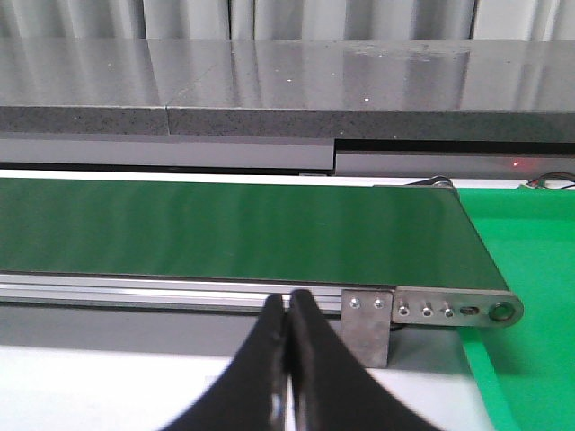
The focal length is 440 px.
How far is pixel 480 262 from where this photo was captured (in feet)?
1.029

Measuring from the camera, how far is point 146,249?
33.3 cm

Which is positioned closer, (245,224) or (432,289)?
(432,289)

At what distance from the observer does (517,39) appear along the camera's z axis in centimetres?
108.0

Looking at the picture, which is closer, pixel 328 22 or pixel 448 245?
pixel 448 245

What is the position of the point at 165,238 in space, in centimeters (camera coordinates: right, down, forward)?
(-9.3, 2.6, 34.6)

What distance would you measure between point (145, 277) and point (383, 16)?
1030 millimetres

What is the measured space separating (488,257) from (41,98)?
1.972ft

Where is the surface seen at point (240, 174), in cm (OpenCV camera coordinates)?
(-6.3, -4.3, 62.6)

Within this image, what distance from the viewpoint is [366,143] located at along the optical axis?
0.595m

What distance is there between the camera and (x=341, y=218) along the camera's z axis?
1.214 feet

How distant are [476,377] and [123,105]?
51.1 centimetres

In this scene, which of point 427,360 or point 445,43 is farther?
point 445,43

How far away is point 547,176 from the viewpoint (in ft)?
1.890

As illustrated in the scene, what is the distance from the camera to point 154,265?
0.315 meters

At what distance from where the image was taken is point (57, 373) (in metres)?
0.319

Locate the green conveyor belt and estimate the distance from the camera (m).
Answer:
(225, 229), 0.357 m

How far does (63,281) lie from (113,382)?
79 mm
